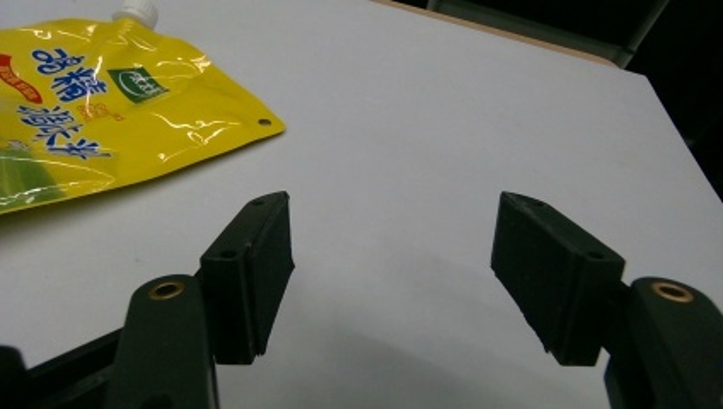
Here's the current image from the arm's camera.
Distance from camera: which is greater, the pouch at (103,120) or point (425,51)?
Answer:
Point (425,51).
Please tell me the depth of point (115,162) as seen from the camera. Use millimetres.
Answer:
153 millimetres.
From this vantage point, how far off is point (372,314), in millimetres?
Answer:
128 millimetres.
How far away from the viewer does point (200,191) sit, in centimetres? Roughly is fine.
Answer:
16 centimetres.
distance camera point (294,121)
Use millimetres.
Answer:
202 millimetres.
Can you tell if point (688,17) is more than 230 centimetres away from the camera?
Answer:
No.
